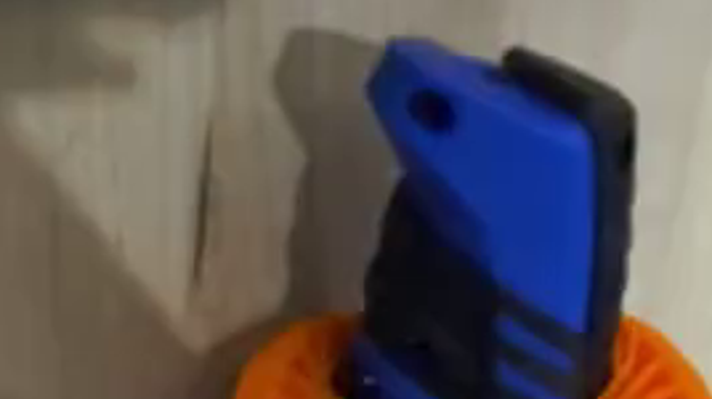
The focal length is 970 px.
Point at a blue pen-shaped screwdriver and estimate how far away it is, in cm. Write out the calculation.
Pixel: (490, 222)
Opposite edges: (358, 336), (610, 354)
Size in the image = √((610 − 358)² + (354 − 336)²) = 253 px
Actual size ≈ 4.4 cm
Depth = focal length × actual size / size in the image = 970 × 4.4 / 253 = 16.9 cm
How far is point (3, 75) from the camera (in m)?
0.145
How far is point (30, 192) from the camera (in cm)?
15.4
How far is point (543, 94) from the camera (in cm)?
15.9
